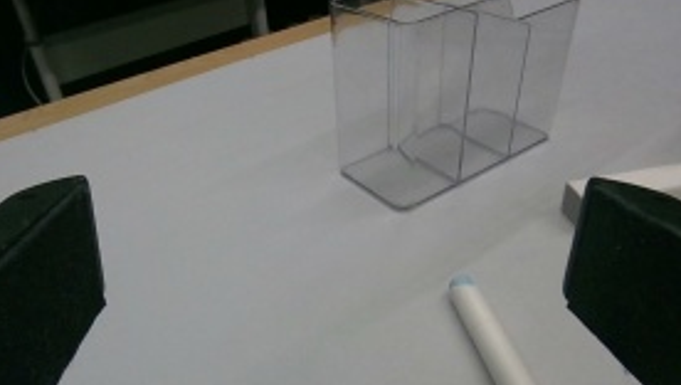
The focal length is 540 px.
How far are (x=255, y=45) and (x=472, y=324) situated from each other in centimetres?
45.4

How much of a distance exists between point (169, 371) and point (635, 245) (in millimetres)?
188

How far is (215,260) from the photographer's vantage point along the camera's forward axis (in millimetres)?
272

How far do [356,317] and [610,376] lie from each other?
10.0 cm

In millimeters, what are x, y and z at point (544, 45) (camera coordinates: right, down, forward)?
(108, -78, 301)

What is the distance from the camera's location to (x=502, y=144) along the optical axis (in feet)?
1.06

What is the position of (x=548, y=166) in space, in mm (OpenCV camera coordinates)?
(122, -15, 328)

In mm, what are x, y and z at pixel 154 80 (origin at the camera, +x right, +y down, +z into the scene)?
(-185, -111, 525)

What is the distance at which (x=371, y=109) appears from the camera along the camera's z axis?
0.28 meters

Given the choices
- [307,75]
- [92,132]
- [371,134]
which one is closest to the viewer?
[371,134]

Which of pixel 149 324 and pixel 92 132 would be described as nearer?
pixel 149 324

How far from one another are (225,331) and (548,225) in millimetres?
171

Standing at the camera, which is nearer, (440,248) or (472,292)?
(472,292)

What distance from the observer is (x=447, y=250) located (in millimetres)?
270

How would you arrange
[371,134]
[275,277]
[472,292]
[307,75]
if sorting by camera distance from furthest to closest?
[307,75] > [371,134] > [275,277] > [472,292]

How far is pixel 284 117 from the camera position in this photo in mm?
405

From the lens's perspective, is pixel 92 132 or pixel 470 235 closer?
pixel 470 235

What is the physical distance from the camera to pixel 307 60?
0.49m

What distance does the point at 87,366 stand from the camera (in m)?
0.22

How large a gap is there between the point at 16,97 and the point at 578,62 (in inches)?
72.26

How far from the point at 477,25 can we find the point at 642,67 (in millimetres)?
241

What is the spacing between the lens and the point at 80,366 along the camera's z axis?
0.713ft

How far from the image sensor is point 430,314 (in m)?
0.23
